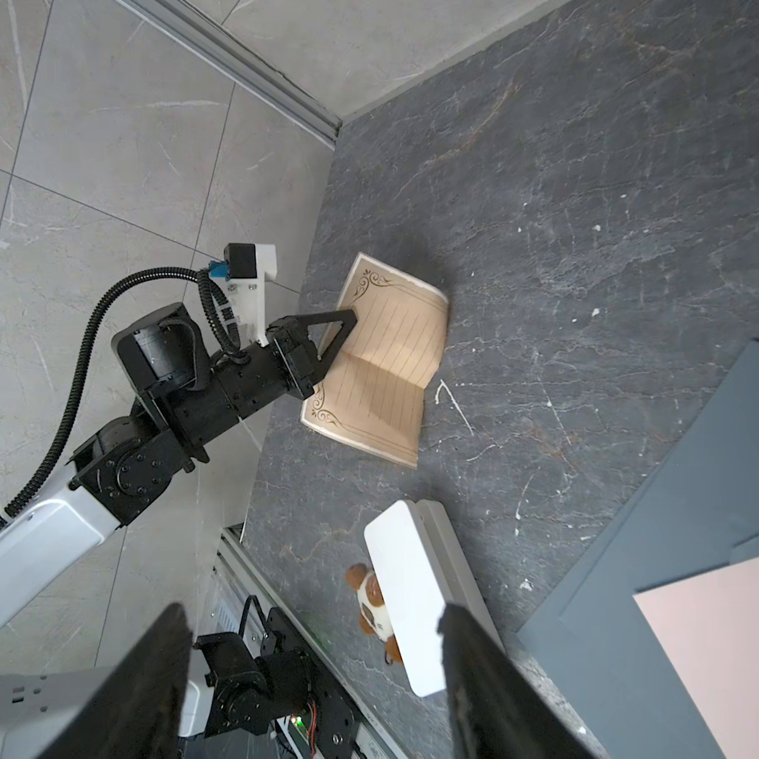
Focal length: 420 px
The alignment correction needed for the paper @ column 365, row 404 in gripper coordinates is 0.044 m right and 0.131 m down.
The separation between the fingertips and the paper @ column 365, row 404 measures 0.353 m.
